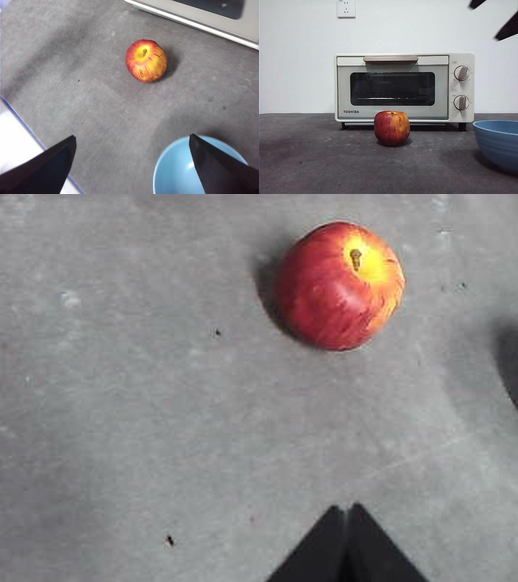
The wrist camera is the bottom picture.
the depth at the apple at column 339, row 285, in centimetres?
Its depth is about 36.5 cm.
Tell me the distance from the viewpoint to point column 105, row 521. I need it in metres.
About 0.322 m.
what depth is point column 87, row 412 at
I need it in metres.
Approximately 0.341 m.
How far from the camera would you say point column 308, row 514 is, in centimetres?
Depth: 36.3 cm.
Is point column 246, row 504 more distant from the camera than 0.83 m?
no
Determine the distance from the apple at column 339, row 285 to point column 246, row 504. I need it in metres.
It's about 0.130 m.
